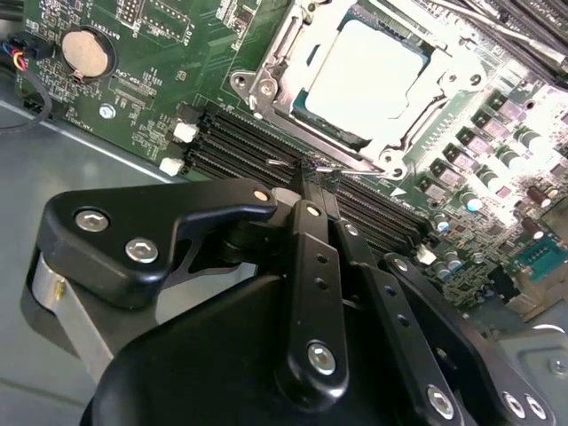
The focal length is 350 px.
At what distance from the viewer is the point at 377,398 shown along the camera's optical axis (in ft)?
0.223

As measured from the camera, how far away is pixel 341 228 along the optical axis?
0.122 m

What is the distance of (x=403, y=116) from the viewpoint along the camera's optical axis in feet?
0.543

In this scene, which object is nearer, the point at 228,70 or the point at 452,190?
the point at 228,70

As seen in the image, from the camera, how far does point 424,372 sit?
70 millimetres

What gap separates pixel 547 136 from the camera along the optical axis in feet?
0.575

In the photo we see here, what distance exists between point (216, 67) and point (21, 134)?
95 millimetres

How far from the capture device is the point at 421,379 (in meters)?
0.067

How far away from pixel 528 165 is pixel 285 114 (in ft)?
0.430

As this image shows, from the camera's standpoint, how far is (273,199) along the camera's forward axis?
117 mm

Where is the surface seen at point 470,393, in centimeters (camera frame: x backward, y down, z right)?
(-8.3, 4.3, 4.5)

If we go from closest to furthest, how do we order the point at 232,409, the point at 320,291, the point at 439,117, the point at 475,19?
the point at 232,409 → the point at 320,291 → the point at 475,19 → the point at 439,117

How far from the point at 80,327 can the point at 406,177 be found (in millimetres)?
167

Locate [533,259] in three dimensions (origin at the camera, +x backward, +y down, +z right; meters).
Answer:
(-0.212, 0.029, 0.153)

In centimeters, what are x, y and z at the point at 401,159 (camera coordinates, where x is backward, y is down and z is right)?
(-18.3, -2.7, 6.2)

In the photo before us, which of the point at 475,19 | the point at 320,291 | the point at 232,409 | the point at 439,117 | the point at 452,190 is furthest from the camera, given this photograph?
the point at 452,190

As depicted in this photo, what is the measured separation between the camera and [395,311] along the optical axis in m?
0.085

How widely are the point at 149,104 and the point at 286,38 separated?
0.074 metres

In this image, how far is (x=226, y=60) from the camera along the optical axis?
0.161 meters

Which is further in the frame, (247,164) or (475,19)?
(247,164)

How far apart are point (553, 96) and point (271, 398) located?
7.40 inches

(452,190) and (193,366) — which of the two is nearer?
(193,366)

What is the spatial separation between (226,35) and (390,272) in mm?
122
